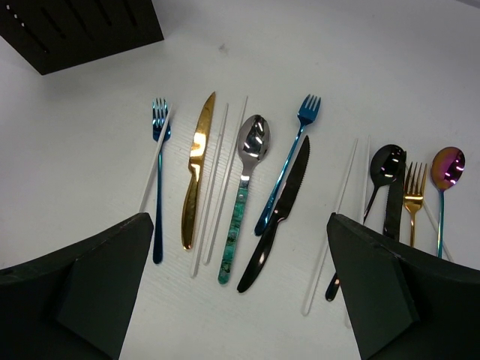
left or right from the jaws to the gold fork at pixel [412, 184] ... Right
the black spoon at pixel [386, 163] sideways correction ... Right 18 centimeters
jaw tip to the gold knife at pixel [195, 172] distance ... 24 centimeters
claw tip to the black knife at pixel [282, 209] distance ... 22 centimeters
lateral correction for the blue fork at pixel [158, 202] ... Left 10 centimeters
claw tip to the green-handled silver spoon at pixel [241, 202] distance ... 21 centimeters
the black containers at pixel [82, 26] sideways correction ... Left 20 centimeters
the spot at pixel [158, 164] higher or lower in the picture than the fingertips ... Higher
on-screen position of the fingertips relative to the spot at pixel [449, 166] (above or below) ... Below
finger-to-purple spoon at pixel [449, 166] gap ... 34 centimeters
